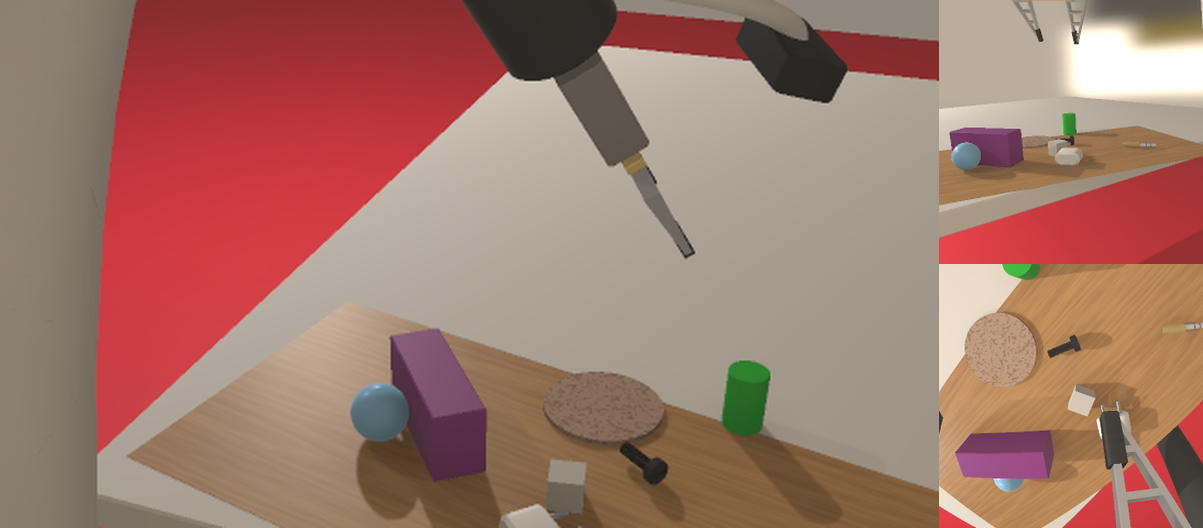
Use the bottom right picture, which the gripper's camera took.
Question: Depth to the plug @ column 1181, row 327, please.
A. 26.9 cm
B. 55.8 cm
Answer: A

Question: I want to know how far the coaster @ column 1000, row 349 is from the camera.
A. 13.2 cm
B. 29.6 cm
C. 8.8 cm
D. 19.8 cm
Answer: B

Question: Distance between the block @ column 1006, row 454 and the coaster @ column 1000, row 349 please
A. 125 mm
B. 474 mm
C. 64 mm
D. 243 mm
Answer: A

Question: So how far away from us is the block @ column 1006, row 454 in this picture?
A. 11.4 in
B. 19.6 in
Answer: A

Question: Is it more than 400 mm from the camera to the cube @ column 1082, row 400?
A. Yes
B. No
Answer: B

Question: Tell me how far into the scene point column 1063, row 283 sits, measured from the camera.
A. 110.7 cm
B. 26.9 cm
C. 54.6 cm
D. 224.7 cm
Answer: B

